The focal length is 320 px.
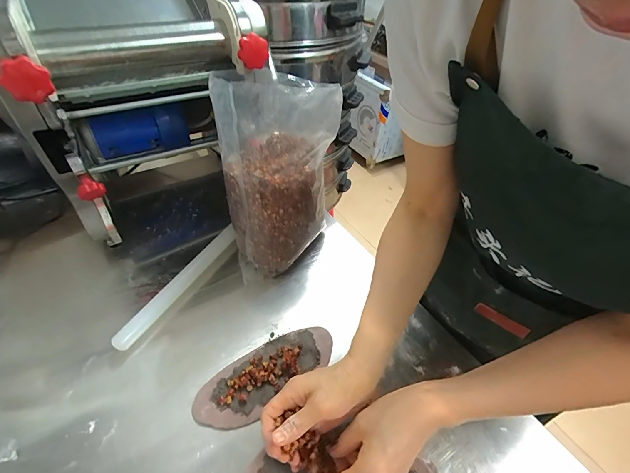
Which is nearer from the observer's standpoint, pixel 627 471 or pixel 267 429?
pixel 267 429

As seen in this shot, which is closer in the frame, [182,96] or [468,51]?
[468,51]

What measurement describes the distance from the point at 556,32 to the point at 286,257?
432mm

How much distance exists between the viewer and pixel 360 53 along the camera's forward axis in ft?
2.84

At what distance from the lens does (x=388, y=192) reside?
6.839ft

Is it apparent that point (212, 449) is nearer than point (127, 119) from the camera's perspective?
Yes

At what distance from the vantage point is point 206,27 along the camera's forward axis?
478mm

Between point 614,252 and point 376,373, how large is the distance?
24.3 cm

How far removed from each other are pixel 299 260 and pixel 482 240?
31.9 cm

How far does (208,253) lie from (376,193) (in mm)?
1615

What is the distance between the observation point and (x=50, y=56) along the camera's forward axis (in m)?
0.39

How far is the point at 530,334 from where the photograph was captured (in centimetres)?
40.3

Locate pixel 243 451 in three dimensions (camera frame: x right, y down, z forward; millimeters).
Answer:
(-84, 252, 373)

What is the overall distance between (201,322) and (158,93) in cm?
50.2

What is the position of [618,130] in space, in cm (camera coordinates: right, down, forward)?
(18.5, -6.4, 19.4)

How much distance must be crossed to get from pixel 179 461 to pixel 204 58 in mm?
546

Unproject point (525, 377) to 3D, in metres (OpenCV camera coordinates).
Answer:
(0.200, 0.134, 0.302)

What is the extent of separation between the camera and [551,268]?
10.83 inches

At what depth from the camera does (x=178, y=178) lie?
84.6cm

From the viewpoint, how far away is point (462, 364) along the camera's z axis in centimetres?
47.0

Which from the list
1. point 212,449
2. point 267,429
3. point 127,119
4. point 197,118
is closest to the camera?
point 267,429

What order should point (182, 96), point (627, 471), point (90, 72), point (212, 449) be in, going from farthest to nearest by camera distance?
point (627, 471)
point (182, 96)
point (90, 72)
point (212, 449)

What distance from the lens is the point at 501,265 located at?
341 millimetres
